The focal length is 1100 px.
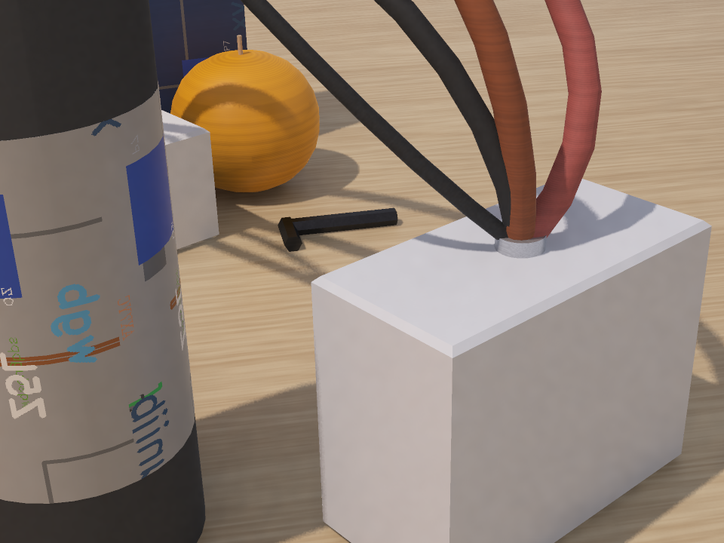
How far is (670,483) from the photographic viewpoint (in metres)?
0.38

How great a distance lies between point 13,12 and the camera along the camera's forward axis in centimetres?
25.4

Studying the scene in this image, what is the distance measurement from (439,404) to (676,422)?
0.12 m

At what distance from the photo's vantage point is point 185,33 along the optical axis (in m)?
0.62

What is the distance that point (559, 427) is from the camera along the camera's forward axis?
0.33m

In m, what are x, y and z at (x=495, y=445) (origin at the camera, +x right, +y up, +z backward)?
(0.038, -0.049, -0.310)

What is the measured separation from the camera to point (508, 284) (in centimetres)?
31.4

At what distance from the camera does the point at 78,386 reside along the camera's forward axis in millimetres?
301

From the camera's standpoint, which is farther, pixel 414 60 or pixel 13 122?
pixel 414 60

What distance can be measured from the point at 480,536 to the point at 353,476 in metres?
0.04

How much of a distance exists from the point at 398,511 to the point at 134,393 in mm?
85

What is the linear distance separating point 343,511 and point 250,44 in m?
0.61

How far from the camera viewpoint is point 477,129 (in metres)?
0.31

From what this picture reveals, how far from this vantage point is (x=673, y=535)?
1.169ft

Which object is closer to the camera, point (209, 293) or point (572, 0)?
point (572, 0)

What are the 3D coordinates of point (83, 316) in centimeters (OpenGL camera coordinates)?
(-7.4, -1.2, -29.3)

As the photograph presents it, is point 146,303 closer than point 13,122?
No

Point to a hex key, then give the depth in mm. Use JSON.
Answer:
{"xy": [332, 224], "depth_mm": 566}
